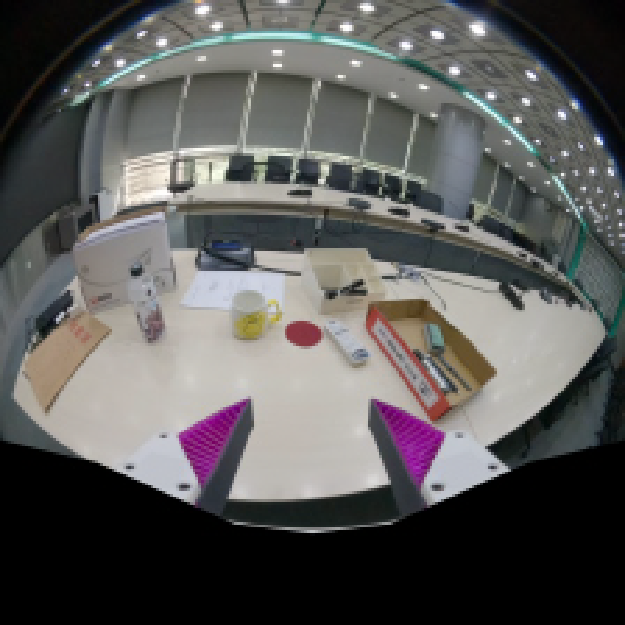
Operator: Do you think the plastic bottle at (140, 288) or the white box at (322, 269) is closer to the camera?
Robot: the plastic bottle
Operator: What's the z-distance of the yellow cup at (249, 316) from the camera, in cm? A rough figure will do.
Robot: 51 centimetres
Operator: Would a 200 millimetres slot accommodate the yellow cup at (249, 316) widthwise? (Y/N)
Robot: Y
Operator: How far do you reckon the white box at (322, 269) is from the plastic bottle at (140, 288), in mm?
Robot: 502 millimetres
